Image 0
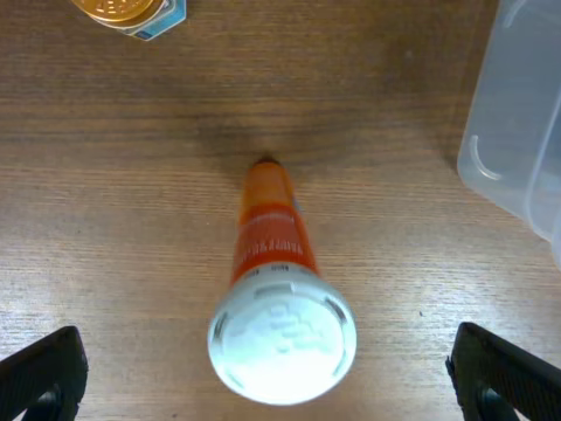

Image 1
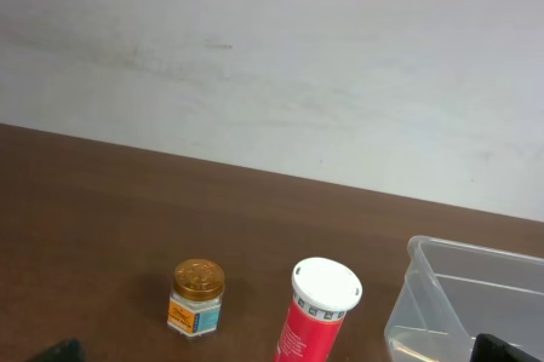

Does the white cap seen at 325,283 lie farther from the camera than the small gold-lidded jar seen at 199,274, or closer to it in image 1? Closer.
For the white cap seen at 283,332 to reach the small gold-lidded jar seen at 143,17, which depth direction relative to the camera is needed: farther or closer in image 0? Farther.
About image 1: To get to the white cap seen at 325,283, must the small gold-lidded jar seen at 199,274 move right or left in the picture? Right.
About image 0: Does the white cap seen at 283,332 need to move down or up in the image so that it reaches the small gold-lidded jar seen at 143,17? Up.
